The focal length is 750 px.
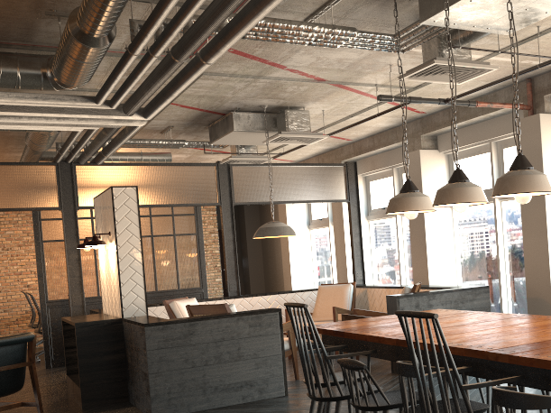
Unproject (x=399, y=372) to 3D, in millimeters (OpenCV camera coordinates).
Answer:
(598, 827, 3714)

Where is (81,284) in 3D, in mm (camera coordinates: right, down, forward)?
(-2384, 1044, 10977)

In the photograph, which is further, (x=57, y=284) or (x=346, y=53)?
(x=57, y=284)

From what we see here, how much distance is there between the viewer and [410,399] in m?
3.64

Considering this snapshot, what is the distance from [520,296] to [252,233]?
994 centimetres

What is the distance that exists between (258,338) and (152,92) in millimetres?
2323

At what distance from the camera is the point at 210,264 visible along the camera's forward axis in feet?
53.8

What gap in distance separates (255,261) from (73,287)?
25.2 feet

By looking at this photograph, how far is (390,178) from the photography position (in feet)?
40.8

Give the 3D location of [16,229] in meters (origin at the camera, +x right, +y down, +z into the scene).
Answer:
(-4.35, 0.46, 15.42)

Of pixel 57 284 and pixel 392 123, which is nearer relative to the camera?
pixel 392 123

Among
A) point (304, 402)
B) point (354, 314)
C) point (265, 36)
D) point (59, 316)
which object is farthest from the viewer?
point (59, 316)

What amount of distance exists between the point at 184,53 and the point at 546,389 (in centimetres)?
351

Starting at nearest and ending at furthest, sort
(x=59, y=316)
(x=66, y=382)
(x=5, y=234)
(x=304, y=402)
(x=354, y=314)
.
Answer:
(x=304, y=402)
(x=354, y=314)
(x=66, y=382)
(x=59, y=316)
(x=5, y=234)

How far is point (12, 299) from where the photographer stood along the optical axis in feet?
50.2

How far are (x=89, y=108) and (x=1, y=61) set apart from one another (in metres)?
1.03

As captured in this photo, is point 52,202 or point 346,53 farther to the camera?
point 52,202

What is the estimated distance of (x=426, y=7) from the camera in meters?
5.21

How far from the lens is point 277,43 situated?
22.1ft

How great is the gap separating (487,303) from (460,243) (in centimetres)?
242

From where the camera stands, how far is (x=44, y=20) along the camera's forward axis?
6199mm

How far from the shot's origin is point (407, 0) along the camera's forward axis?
5.55 m

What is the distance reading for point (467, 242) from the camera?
33.5 feet
